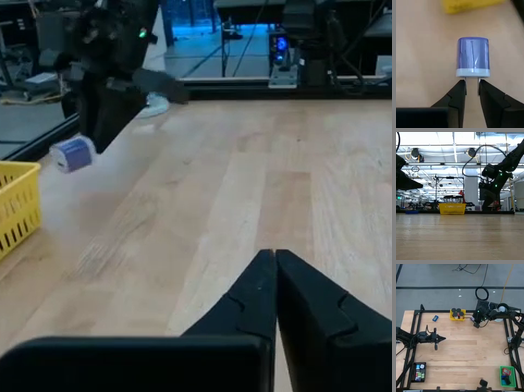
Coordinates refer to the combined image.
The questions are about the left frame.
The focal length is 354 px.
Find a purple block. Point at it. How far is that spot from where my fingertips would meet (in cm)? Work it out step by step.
Where the fingertips would meet: at (271, 261), depth ≈ 11.0 cm
Purple block: at (74, 153), depth ≈ 37.2 cm
Forward = object depth - fingertip depth = 37.2 - 11.0 = 26.2 cm
Right of the fingertips ≈ -18.4 cm
Down from the fingertips ≈ -6.9 cm
Straight-line distance = √(forward² + right² + down²) = √(26.2² + (-18.4)² + (-6.9)²) = 32.8 cm
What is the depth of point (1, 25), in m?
3.446
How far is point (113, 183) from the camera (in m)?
0.390
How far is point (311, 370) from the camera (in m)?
0.069
